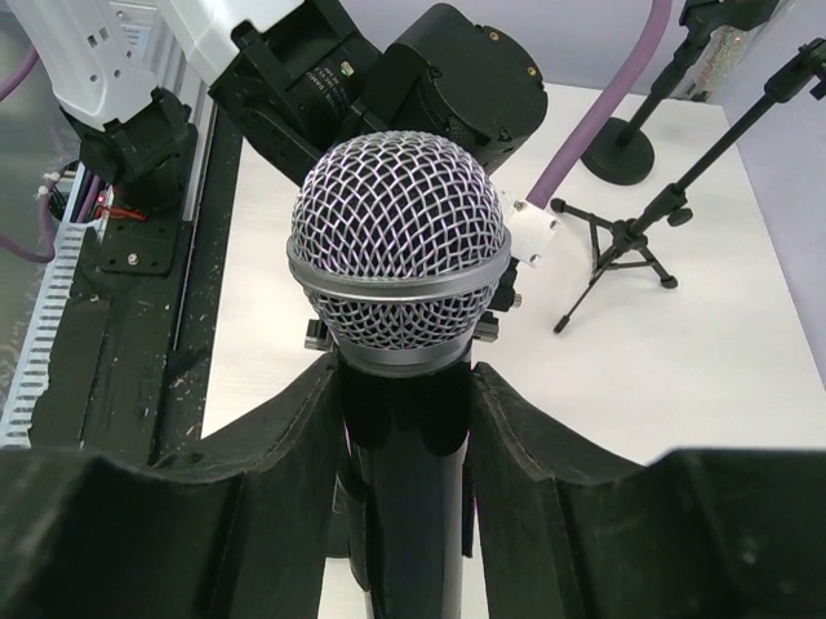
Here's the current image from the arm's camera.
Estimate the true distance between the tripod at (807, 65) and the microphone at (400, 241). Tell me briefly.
381mm
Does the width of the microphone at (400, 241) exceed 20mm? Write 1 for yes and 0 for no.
1
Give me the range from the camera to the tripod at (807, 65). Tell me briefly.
It's about 334mm away.
